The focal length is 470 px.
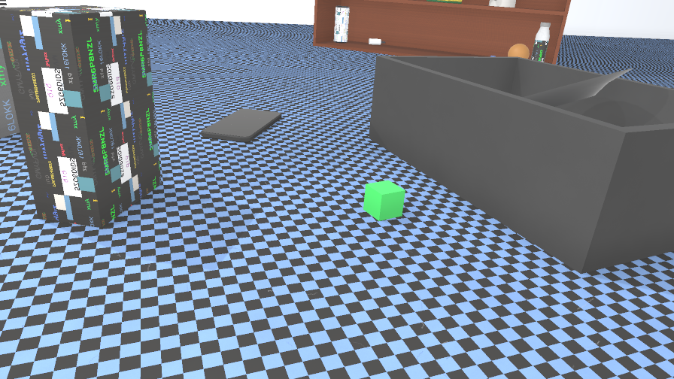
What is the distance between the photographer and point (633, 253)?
0.403 meters

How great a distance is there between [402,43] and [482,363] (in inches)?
67.39

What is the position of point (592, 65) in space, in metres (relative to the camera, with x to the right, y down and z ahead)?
(0.970, -0.473, 1.774)

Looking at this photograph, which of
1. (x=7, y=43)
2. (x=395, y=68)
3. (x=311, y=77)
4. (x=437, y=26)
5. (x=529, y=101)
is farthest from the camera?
(x=437, y=26)

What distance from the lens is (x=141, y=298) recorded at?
1.040 feet

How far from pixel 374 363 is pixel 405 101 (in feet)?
1.287

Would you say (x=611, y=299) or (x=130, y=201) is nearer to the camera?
(x=611, y=299)

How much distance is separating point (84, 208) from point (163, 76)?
71.4 cm

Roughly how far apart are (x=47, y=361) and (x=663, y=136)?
0.442 metres

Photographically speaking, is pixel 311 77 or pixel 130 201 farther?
pixel 311 77

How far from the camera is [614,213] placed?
1.210ft

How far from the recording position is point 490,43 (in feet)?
5.617

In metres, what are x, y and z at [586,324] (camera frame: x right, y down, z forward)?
(0.172, 0.093, 0.322)

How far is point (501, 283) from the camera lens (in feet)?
1.190

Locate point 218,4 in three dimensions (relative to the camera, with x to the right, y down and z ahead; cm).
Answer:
(-64.4, -100.9, 254.1)

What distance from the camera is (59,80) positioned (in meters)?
0.354

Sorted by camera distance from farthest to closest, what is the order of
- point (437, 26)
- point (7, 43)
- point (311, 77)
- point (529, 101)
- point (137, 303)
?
point (437, 26) > point (311, 77) > point (529, 101) > point (7, 43) > point (137, 303)

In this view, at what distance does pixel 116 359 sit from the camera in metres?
0.266

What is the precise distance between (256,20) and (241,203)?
2.412m

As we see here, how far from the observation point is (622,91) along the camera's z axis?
23.19 inches

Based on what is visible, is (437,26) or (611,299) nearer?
(611,299)

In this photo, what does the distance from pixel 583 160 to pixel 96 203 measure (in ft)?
1.307

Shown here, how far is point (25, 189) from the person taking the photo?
1.518 ft
